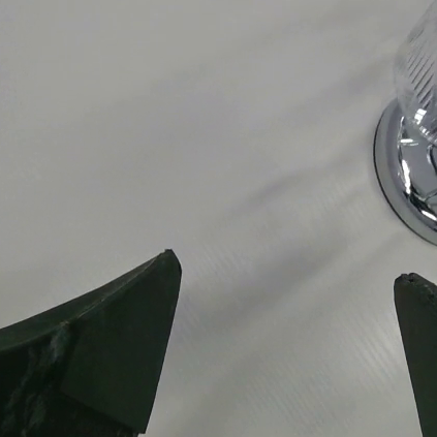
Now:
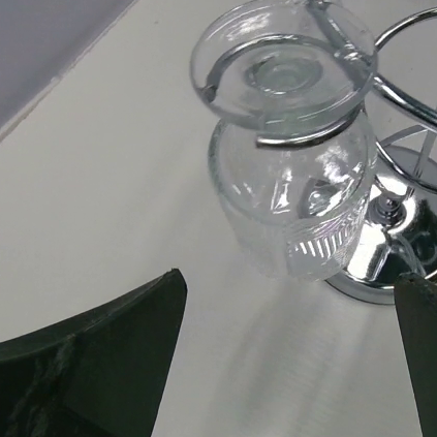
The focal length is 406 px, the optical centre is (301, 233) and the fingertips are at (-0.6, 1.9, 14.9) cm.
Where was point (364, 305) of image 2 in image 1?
[396, 221]
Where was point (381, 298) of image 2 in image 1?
[417, 223]
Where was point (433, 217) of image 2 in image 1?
out of view
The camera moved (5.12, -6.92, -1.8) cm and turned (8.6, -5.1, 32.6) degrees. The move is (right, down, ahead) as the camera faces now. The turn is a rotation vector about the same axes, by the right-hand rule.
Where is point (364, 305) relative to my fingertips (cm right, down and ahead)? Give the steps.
Match in image 1: (396, 221)
Lens distortion: small
With the camera's turn undone = (396, 221) rotated by (-8.6, 5.1, -32.6) degrees = (428, 219)
Disparity in y = 219 − 305 = -86 px
Pixels from centre = 219 − 233 = -14 px
Depth = (focal length × move down − pixels from centre × move ahead) / disparity = (406 × (-6.92) − (-14) × (-1.8)) / (-86) = (-2809.52 − 25.2) / (-86) = -2834.72 / (-86) = 33.0 cm
Right of the camera = (x − centre x) × depth / focal length = (364 − 301) × 33.0 / 406 = 5.1 cm
Down from the camera = (y − centre y) × depth / focal length = (305 − 233) × 33.0 / 406 = 5.9 cm
From the fingertips = (right, down, depth) − fingertips = (5.1, 5.9, 33.0) − (-0.6, 1.9, 14.9) = (5.7, 4.0, 18.1) cm
Between the fingers? no
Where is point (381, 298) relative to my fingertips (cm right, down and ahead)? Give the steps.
Match in image 1: (417, 223)
Lens distortion: small
With the camera's turn undone = (417, 223) rotated by (-8.6, 5.1, -32.6) degrees = (447, 209)
Disparity in y = 209 − 298 = -89 px
Pixels from centre = 209 − 233 = -24 px
Depth = (focal length × move down − pixels from centre × move ahead) / disparity = (406 × (-6.92) − (-24) × (-1.8)) / (-89) = (-2809.52 − 43.2) / (-89) = -2852.72 / (-89) = 32.1 cm
Right of the camera = (x − centre x) × depth / focal length = (381 − 301) × 32.1 / 406 = 6.3 cm
Down from the camera = (y − centre y) × depth / focal length = (298 − 233) × 32.1 / 406 = 5.1 cm
From the fingertips = (right, down, depth) − fingertips = (6.3, 5.1, 32.1) − (-0.6, 1.9, 14.9) = (6.9, 3.2, 17.2) cm
Between the fingers? no
